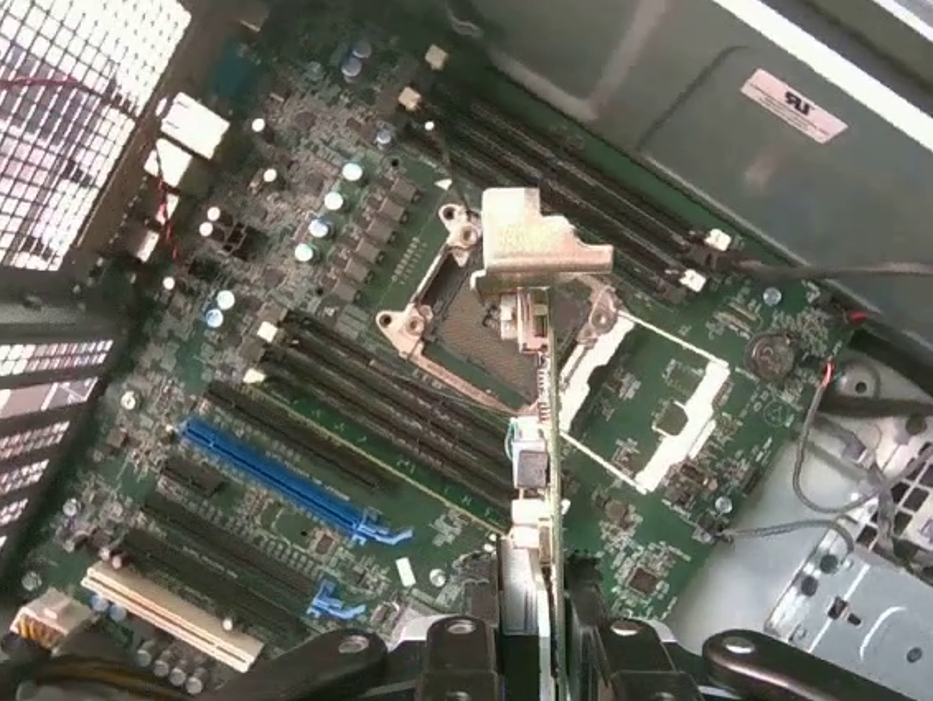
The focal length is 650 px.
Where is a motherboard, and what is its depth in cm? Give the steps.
Pixel: (297, 469)
Edge pixels: (143, 265), (689, 581)
Size in the image = √((689 − 143)² + (581 − 265)²) = 631 px
Real size ≈ 29.2 cm
Distance = focal length × real size / size in the image = 650 × 29.2 / 631 = 30.1 cm
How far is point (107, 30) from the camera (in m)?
0.210
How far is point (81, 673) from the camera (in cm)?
28.7
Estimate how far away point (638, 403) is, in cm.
30.4
